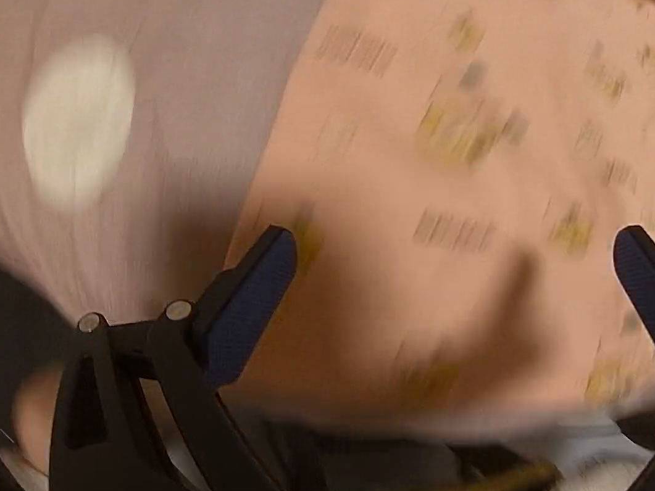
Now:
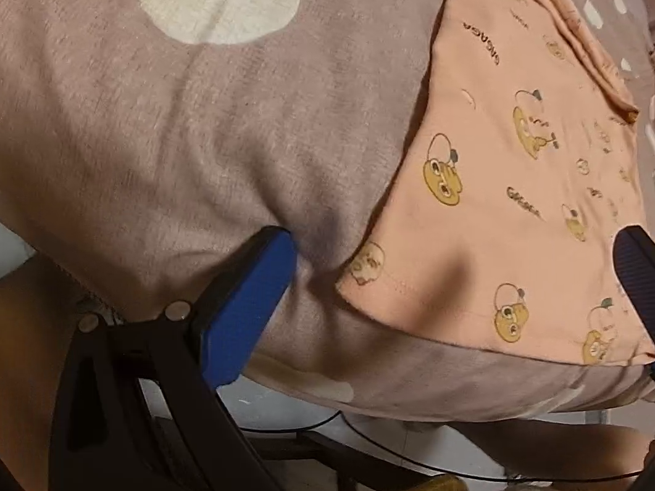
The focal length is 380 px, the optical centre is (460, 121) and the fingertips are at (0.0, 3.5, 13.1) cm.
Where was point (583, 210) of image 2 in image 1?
[589, 206]
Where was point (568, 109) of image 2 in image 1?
[568, 62]
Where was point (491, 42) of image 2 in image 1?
[386, 38]
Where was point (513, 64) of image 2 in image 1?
[436, 49]
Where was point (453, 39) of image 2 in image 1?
[311, 67]
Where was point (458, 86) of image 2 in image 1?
[310, 131]
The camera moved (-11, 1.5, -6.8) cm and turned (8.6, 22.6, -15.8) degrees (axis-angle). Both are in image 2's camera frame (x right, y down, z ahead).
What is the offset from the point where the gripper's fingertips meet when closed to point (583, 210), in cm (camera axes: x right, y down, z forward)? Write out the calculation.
Same point in image 1: (589, 206)
Lens distortion: small
With the camera's turn undone = (589, 206) rotated by (-8.6, -22.6, 15.8) degrees = (402, 276)
Parallax in x = 402 - 583 = -181 px
Pixels from centre = 402 - 460 = -58 px
Depth = (focal length * move right - pixels from centre * move ahead) / parallax = (380 * (-11) - (-58) * (-6.8)) / (-181) = (-4180 - 394.4) / (-181) = -4574.4 / (-181) = 25.3 cm
Right of the camera: about 8.6 cm
Down from the camera: about 6.2 cm
From the fingertips = (right, down, depth) - fingertips = (8.6, 6.2, 25.3) - (0.0, 3.5, 13.1) = (8.6, 2.7, 12.2) cm
Between the fingers? no
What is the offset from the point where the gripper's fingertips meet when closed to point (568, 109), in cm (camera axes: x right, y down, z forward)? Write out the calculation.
Same point in image 1: (568, 62)
Lens distortion: small
With the camera's turn undone = (568, 62) rotated by (-8.6, -22.6, 15.8) degrees = (420, 131)
Parallax in x = 420 - 568 = -148 px
Pixels from centre = 420 - 460 = -40 px
Depth = (focal length * move right - pixels from centre * move ahead) / parallax = (380 * (-11) - (-40) * (-6.8)) / (-148) = (-4180 - 272) / (-148) = -4452 / (-148) = 30.1 cm
Right of the camera: about 8.8 cm
Down from the camera: about -1.0 cm
From the fingertips = (right, down, depth) - fingertips = (8.8, -1.0, 30.1) - (0.0, 3.5, 13.1) = (8.8, -4.5, 17.0) cm
Between the fingers? no
